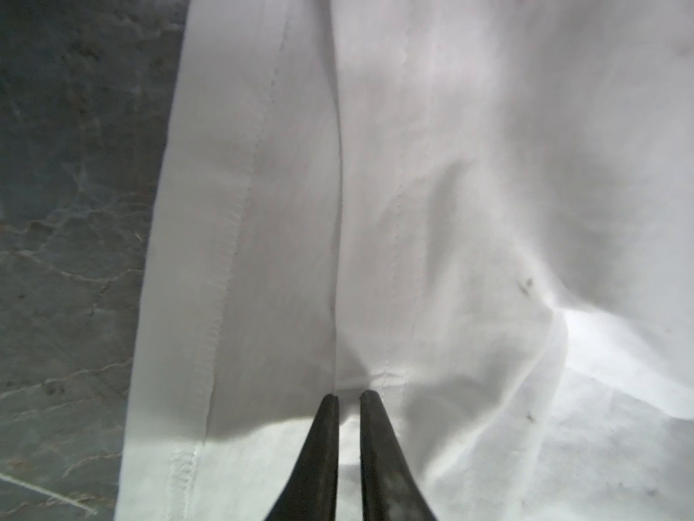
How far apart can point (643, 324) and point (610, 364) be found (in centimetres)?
1.7

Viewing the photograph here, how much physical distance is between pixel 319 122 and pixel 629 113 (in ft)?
0.239

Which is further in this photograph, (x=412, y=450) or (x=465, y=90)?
(x=412, y=450)

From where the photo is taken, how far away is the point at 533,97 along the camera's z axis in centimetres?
7.0

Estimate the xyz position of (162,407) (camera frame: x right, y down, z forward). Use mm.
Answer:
(-58, 43, 93)

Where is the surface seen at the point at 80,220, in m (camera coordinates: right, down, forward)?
(-0.071, -0.010, 0.078)

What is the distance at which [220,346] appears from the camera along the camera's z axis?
89mm

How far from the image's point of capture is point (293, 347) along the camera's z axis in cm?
8.9

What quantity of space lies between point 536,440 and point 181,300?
0.386 feet

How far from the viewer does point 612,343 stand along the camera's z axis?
3.28 inches

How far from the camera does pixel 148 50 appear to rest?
7.0 centimetres

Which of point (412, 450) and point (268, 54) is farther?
point (412, 450)

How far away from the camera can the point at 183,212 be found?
0.081m

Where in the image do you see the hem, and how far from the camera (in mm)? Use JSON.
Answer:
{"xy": [227, 226], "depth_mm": 83}

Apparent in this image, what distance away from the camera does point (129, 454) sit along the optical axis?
9.6 centimetres

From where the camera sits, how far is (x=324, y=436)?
7.6 cm

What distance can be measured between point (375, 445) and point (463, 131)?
0.078 m

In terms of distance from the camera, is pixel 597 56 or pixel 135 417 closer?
pixel 597 56
